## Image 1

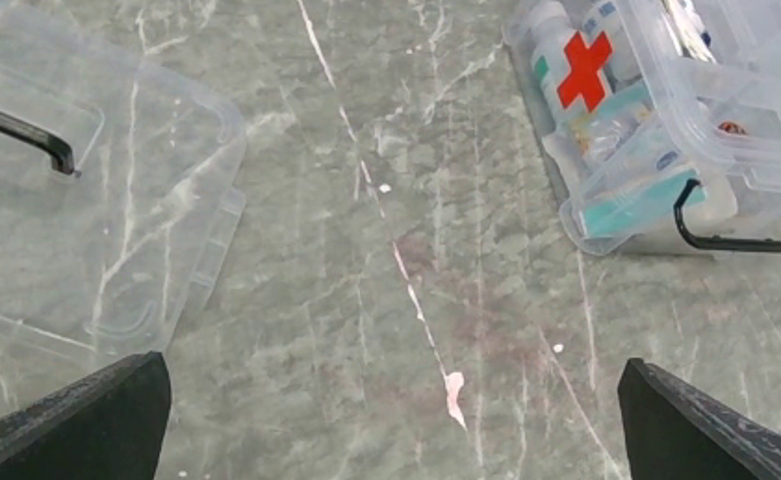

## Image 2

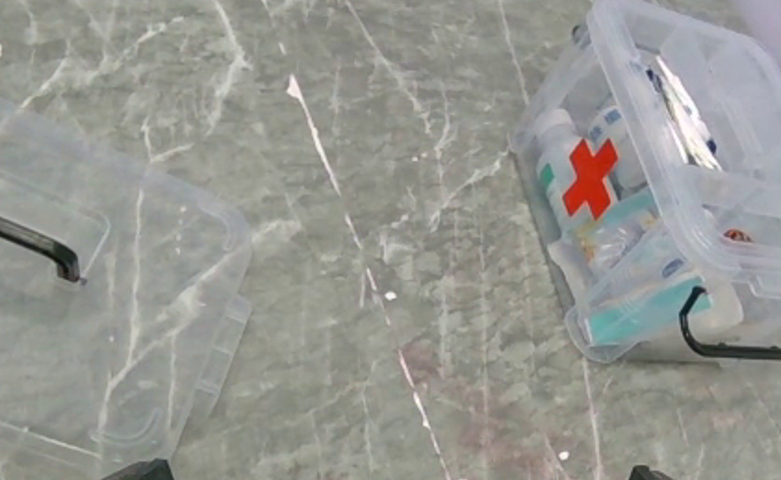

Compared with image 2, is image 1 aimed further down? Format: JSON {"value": "yes"}
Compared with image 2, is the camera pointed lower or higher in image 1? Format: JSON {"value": "lower"}
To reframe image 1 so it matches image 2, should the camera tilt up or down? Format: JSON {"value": "up"}
